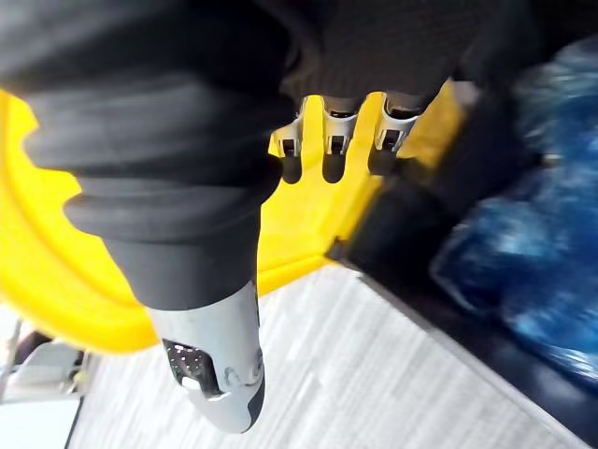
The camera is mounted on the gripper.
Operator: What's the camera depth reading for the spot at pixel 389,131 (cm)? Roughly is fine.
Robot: 13 cm.
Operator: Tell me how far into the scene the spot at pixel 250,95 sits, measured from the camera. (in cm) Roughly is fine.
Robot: 5 cm.
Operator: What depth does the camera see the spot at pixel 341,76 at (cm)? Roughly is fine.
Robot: 7 cm.
